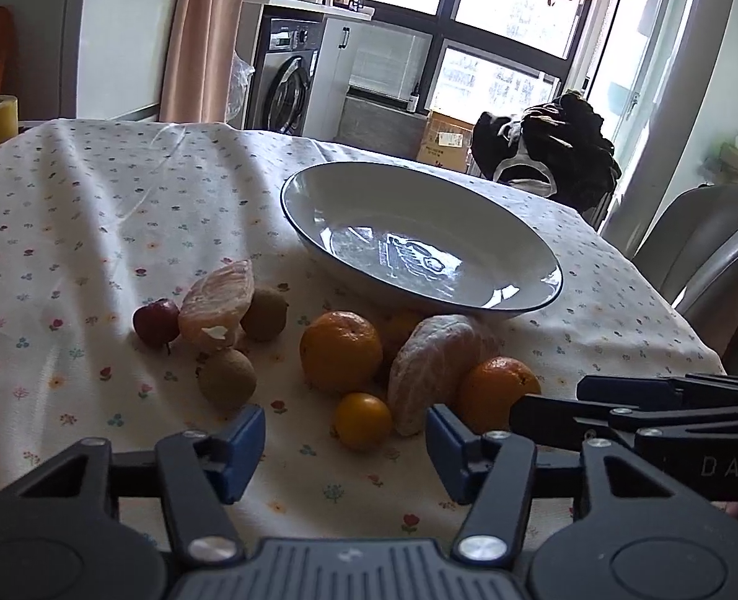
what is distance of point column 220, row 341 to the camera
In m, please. Somewhere near 0.187 metres.
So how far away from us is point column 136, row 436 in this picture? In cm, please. The depth is 16.4 centimetres.
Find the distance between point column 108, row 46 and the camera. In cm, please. Approximately 77.0 centimetres.
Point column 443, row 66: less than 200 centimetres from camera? no
